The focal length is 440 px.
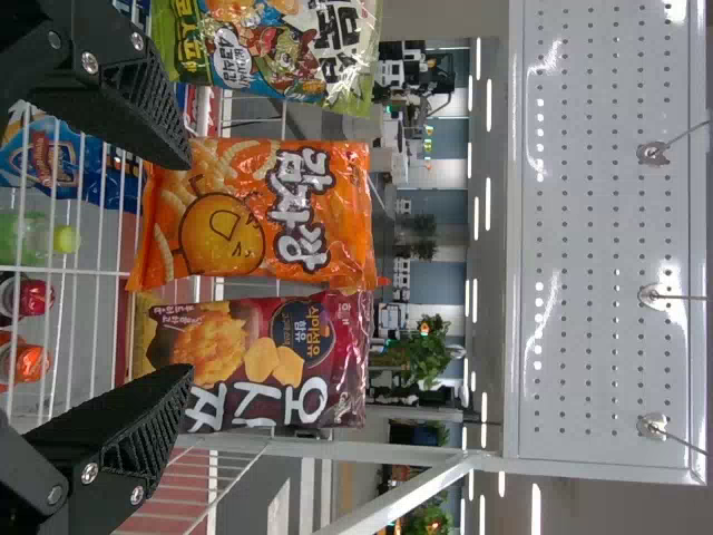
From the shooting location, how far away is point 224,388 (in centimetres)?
40.5

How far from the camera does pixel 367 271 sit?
45.0 centimetres

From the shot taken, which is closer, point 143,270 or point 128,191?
point 143,270

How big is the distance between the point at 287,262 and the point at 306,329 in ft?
0.227

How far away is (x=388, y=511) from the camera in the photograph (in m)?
0.330

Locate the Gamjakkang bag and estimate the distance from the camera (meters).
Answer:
(263, 214), 0.411 meters

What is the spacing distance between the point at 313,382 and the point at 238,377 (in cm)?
7.5

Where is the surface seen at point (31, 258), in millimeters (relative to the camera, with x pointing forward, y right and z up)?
(458, -347, 7)

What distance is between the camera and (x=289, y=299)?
17.43 inches

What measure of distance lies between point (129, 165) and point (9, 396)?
27.0 centimetres

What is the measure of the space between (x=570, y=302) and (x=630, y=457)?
0.161 m

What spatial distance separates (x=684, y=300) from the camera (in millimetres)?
428

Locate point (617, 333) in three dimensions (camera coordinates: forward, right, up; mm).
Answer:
(433, 255, -69)

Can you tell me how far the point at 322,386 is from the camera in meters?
0.447

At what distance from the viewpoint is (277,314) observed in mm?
427

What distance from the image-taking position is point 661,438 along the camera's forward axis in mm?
424
